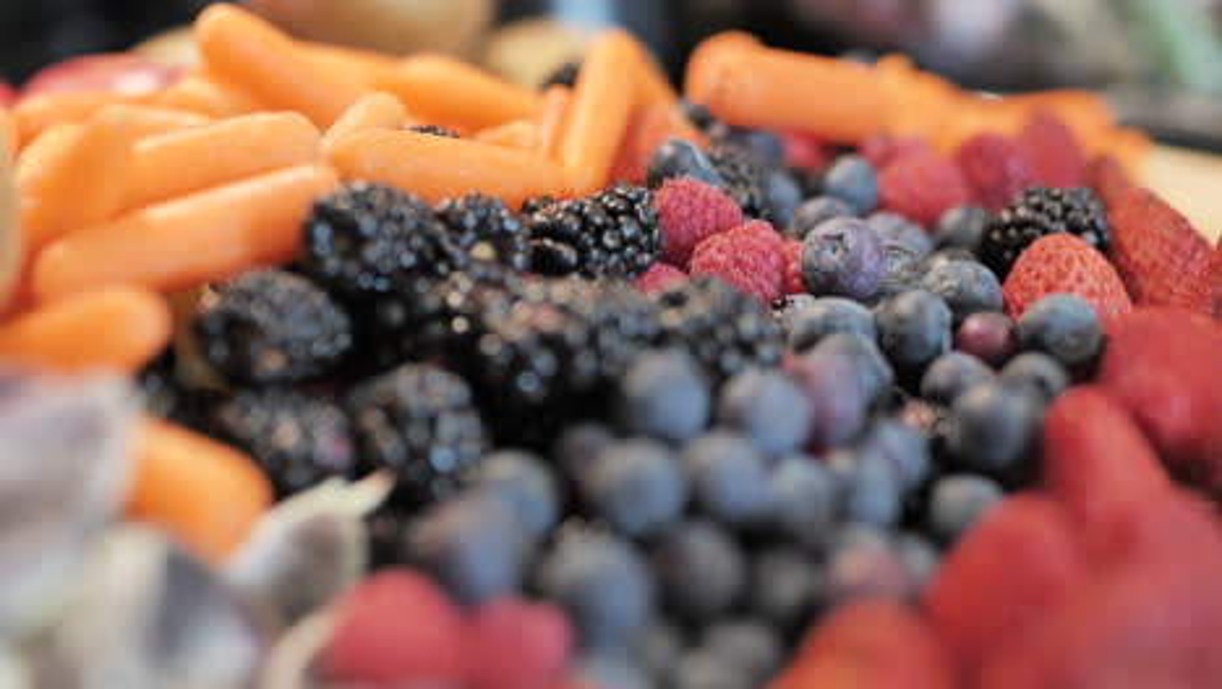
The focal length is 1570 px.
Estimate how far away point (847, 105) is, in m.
0.35
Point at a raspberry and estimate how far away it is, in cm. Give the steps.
Location: (1066, 277)
Endpoints: (1011, 270), (1124, 288)
Span in the image = √((1124 − 1011)² + (288 − 270)²) = 114 px
Actual span ≈ 2.0 cm
Distance from the camera = focal length × actual span / span in the image = 1570 × 2.0 / 114 = 27.5 cm
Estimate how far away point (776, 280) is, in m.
0.28
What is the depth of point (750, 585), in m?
0.22
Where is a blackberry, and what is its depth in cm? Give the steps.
Location: (374, 241)
Endpoints: (304, 238), (466, 251)
Span in the image = √((466 − 304)² + (251 − 238)²) = 163 px
Actual span ≈ 2.5 cm
Distance from the camera = focal length × actual span / span in the image = 1570 × 2.5 / 163 = 24.1 cm
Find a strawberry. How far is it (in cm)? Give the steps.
Location: (1003, 575)
Endpoints: (946, 640), (1064, 512)
Span in the image = √((1064 − 946)² + (640 − 512)²) = 174 px
Actual span ≈ 2.3 cm
Distance from the camera = focal length × actual span / span in the image = 1570 × 2.3 / 174 = 20.8 cm
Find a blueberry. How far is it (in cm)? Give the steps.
Location: (599, 585)
Endpoints: (560, 538), (635, 632)
Span in the image = √((635 − 560)² + (632 − 538)²) = 120 px
Actual span ≈ 1.6 cm
Distance from the camera = focal length × actual span / span in the image = 1570 × 1.6 / 120 = 20.9 cm
